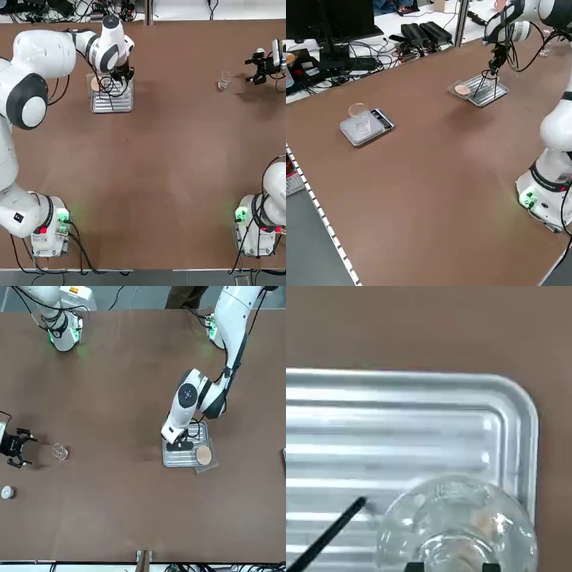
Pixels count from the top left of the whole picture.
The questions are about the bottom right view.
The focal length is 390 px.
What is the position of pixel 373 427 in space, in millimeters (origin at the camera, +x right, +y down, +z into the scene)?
(-31, 0, 228)

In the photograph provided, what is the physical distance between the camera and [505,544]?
175mm

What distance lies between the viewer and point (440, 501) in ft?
0.602

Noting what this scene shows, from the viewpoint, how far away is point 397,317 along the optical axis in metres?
0.226

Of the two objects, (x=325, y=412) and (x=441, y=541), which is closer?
(x=441, y=541)

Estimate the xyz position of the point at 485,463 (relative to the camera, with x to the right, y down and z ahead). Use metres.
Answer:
(0.033, 0.020, 0.224)

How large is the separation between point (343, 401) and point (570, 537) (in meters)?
0.156

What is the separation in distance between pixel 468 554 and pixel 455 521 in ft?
0.069

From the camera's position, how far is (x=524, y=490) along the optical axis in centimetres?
21.8

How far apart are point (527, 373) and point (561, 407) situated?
2.8 cm

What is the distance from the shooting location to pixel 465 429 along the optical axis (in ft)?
0.735

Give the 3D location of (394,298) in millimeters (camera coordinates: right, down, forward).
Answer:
(-19, -73, 226)

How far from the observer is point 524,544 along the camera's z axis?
18.1cm

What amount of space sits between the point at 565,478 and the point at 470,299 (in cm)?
11.7

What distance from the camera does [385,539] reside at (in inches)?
7.33

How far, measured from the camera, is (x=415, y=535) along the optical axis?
0.584ft

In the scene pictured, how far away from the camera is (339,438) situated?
0.755 ft

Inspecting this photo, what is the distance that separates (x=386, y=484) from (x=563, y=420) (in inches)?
4.34

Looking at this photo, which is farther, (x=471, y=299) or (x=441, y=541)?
(x=471, y=299)

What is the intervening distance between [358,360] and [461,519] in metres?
0.111

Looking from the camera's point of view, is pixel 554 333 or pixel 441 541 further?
pixel 554 333
